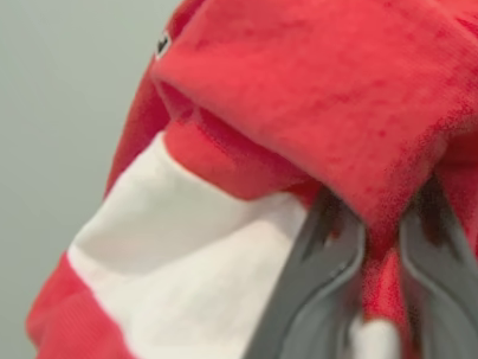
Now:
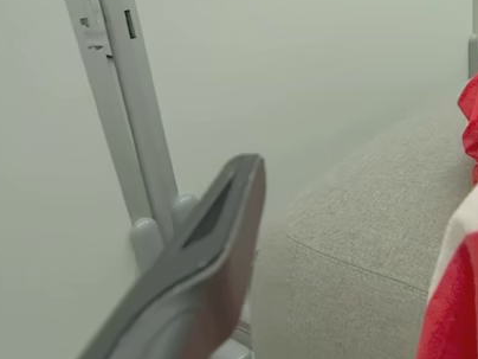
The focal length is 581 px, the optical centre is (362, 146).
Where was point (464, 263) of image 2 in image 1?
moved
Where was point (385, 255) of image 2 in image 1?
out of view
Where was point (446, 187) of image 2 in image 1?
out of view
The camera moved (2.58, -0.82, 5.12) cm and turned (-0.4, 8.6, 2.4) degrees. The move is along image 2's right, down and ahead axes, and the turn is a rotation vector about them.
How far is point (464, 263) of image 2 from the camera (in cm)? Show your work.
Same point in image 1: it moved, so can't triangulate
Depth ≈ 12.9 cm
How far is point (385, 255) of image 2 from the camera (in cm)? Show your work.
Same point in image 1: out of view, so can't triangulate
Depth ≈ 47.2 cm
